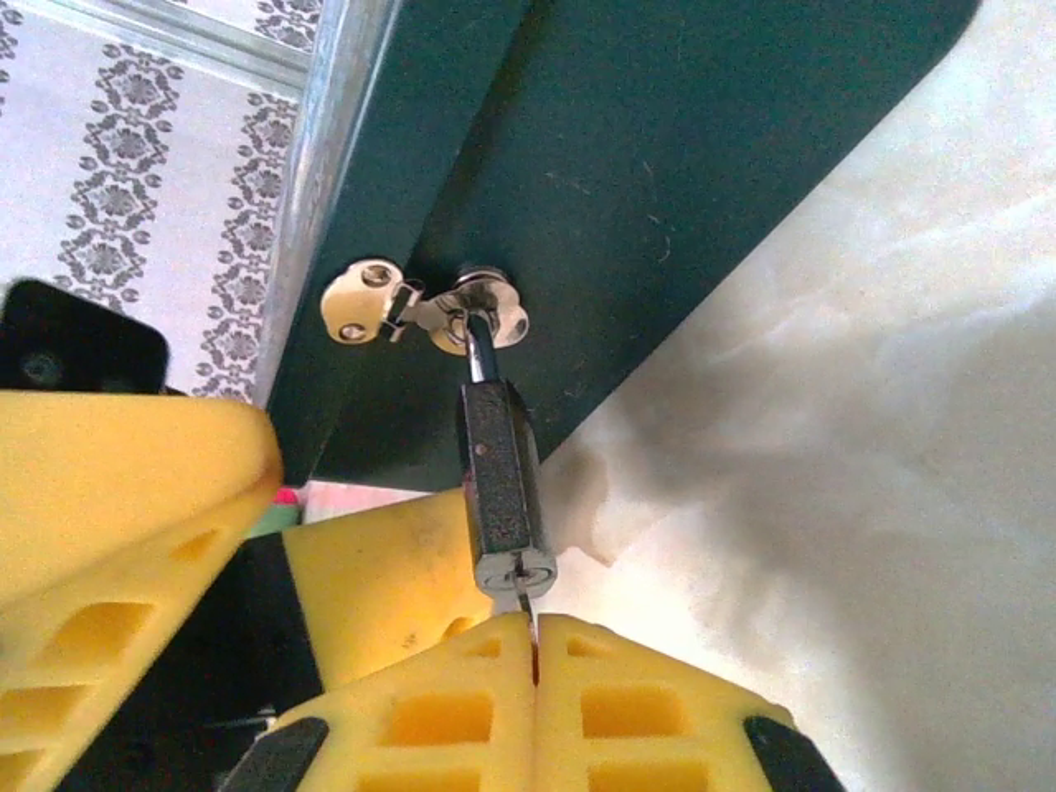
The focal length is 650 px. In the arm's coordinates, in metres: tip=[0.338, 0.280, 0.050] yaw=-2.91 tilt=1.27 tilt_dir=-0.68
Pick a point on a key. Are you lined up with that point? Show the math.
Key: pixel (528, 612)
Spot straight below the gripper: (532, 648)
Gap right in the image ≈ 0.004 m
Gap up in the image ≈ 0.004 m
Image right, in the arm's axes = (cos(yaw), sin(yaw)) = (cos(-2.91), sin(-2.91)) = (-0.973, -0.230)
Image up, in the arm's axes = (-sin(yaw), cos(yaw)) = (0.230, -0.973)
Move = gap right × image right + gap up × image up = 0.004 × (-0.973, -0.230) + 0.004 × (0.230, -0.973) = (-0.003, -0.005) m
Target = tip + move = (0.338, 0.280) + (-0.003, -0.005) = (0.335, 0.275) m
Length of the move = √((-0.003)² + (-0.005)²) = 0.006 m
Lined up (within 0.02 m)? 0.006 < 0.02, so yes
